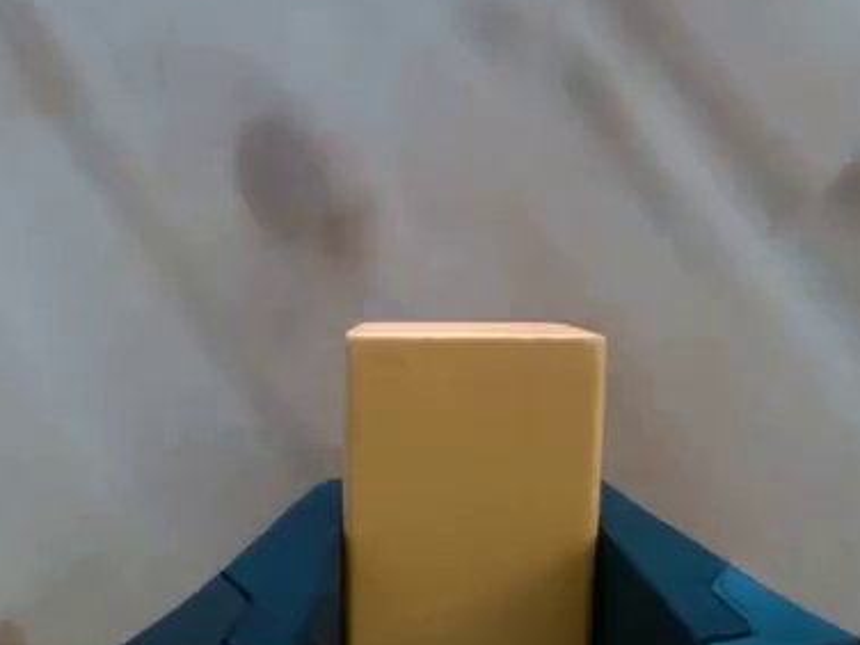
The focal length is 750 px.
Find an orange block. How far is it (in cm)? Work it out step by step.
Position in the image: (476, 540)
Edges: (346, 558), (593, 558)
Apparent size = 593 - 346 = 247 px
Physical size ≈ 2.8 cm
Distance = focal length · physical size / apparent size = 750 · 2.8 / 247 = 8.5 cm
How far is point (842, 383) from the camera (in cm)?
12.1
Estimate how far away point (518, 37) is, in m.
0.134
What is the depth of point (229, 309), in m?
0.143
